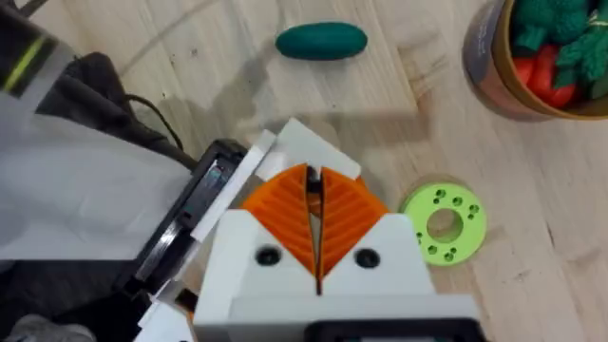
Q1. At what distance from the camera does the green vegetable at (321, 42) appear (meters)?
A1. Depth: 0.334 m.

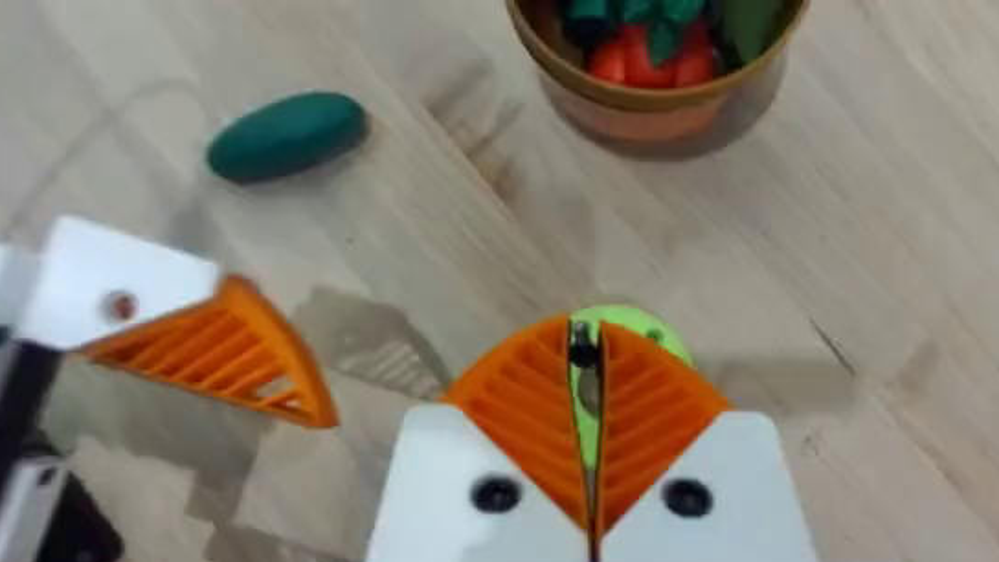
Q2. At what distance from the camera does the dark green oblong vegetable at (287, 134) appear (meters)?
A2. Depth: 0.358 m.

